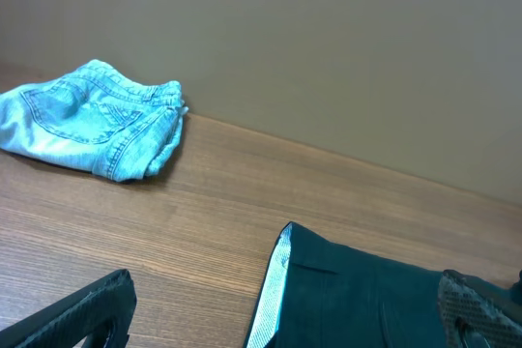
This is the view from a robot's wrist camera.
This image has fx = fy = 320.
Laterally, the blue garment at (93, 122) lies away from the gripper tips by 26.4 centimetres to the left.
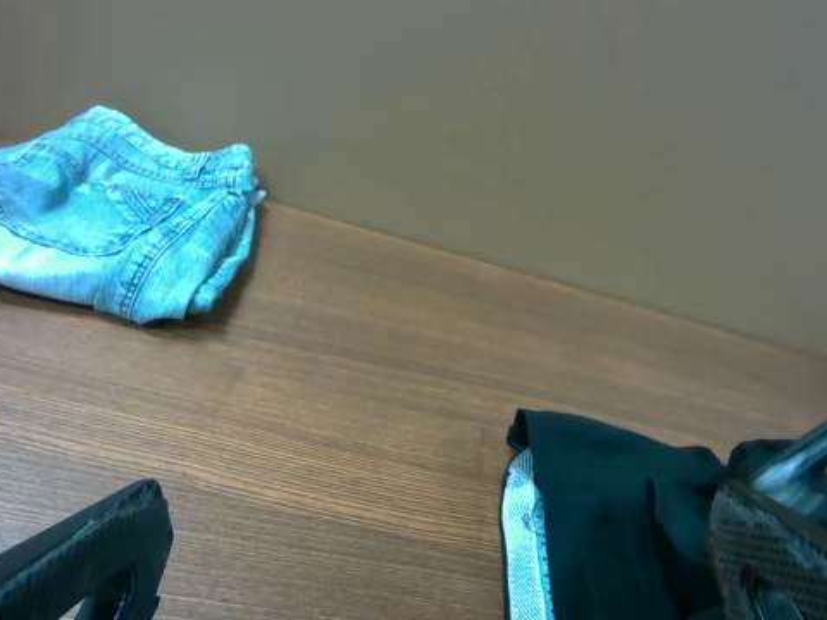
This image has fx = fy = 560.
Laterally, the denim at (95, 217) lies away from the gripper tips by 26.4 centimetres to the left.
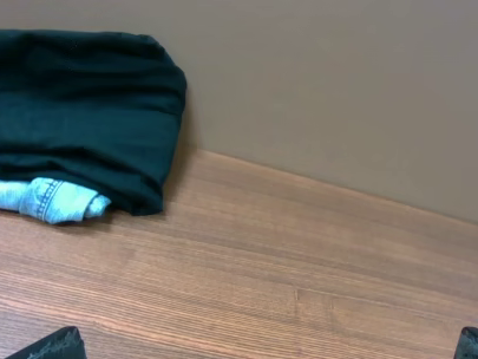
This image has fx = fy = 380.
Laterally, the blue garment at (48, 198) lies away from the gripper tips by 20.9 centimetres to the left.
